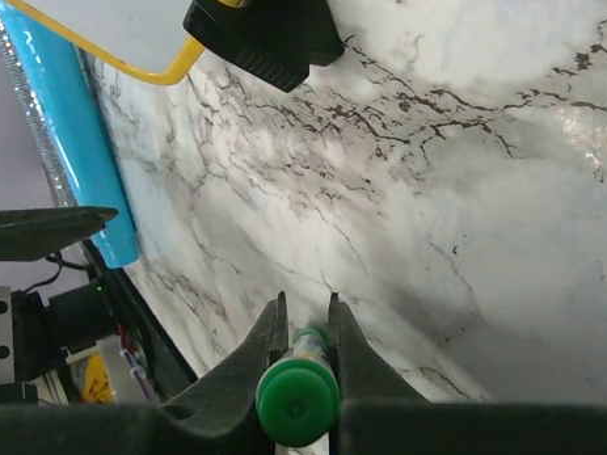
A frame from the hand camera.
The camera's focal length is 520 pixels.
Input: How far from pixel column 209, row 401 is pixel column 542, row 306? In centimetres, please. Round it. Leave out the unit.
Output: 7
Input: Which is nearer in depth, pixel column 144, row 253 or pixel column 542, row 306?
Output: pixel column 542, row 306
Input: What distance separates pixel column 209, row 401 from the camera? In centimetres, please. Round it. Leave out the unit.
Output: 8
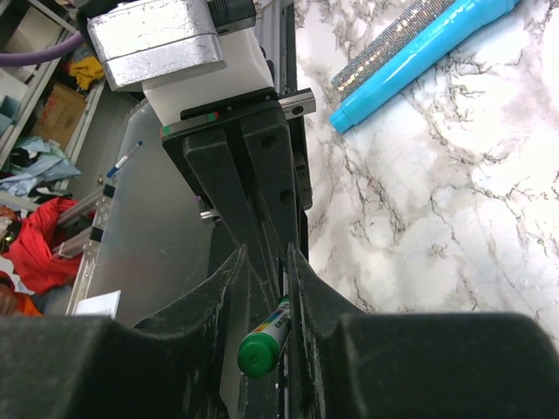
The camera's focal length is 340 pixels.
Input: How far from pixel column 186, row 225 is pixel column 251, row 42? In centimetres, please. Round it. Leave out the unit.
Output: 45
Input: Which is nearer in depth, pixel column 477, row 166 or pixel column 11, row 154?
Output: pixel column 477, row 166
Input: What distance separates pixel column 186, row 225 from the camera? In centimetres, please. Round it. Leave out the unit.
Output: 56
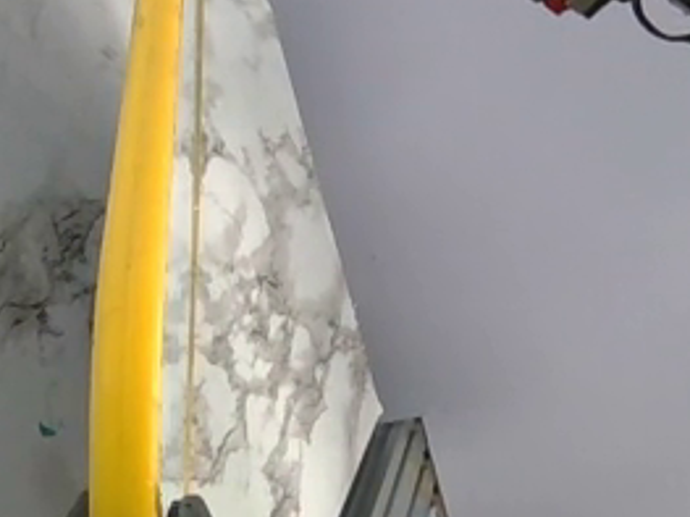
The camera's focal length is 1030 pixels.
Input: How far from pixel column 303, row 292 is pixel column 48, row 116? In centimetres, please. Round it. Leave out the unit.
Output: 25
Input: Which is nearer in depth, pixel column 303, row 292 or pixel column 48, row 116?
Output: pixel column 48, row 116
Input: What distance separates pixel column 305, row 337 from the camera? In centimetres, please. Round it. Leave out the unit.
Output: 55
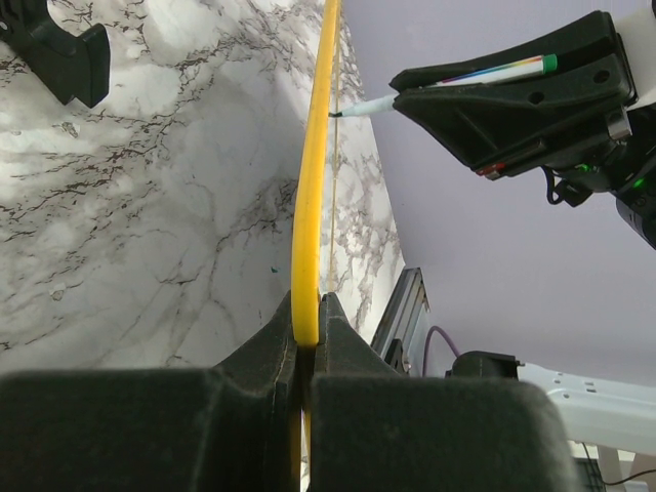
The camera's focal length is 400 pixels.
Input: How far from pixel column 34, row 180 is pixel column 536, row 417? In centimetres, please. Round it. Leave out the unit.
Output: 18
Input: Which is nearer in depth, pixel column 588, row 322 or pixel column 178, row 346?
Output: pixel column 178, row 346
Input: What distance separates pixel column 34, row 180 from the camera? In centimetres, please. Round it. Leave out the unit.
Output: 15
